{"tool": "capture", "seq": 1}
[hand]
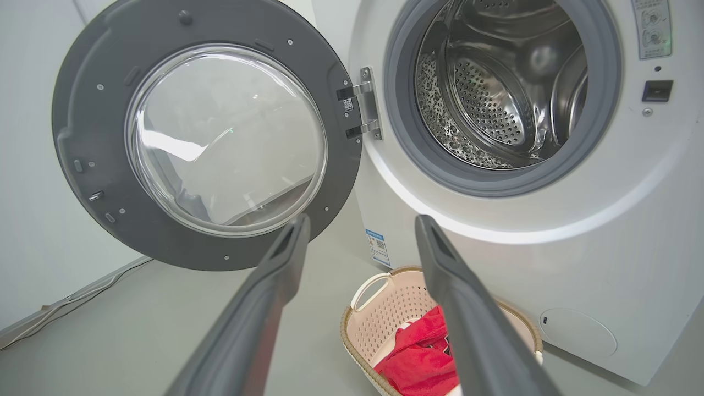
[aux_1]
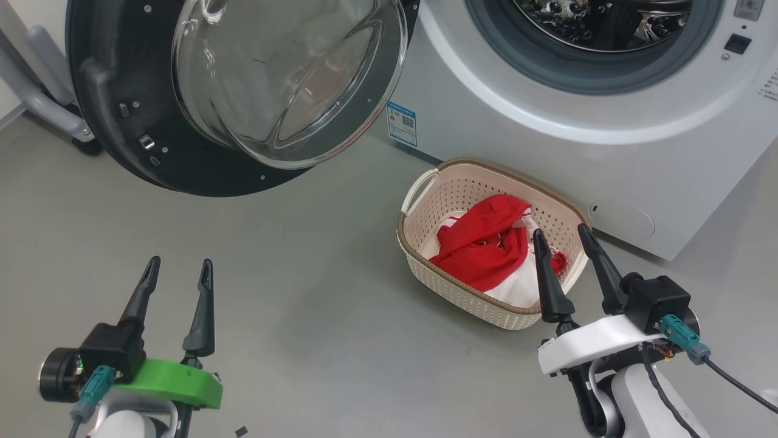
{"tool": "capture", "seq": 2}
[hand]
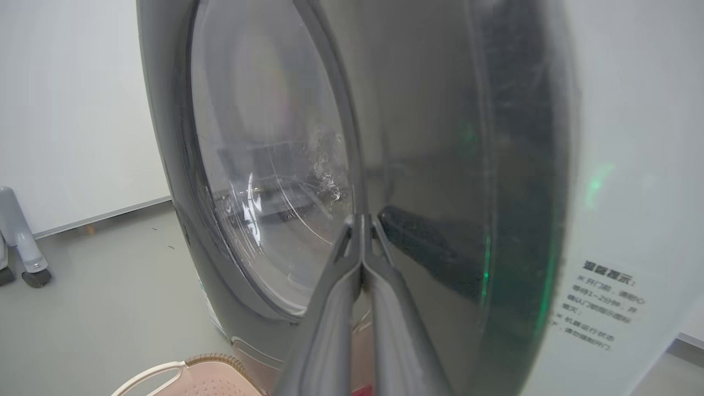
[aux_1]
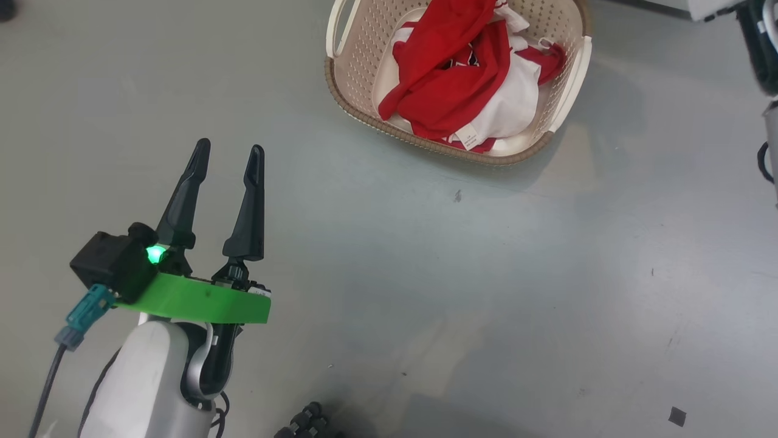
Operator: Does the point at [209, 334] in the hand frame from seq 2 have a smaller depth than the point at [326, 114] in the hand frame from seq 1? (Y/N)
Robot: N
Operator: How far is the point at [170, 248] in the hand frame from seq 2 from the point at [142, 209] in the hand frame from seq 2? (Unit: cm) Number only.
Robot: 41.7
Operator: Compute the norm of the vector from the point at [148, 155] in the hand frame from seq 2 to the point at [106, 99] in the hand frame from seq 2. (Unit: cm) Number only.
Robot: 23.7
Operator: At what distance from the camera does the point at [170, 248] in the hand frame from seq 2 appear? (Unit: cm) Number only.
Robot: 96.3
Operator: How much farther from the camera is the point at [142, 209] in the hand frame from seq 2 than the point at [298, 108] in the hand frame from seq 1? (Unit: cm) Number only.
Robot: 77.0
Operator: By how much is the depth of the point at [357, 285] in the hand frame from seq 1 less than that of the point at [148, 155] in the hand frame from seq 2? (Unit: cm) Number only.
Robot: 29.0
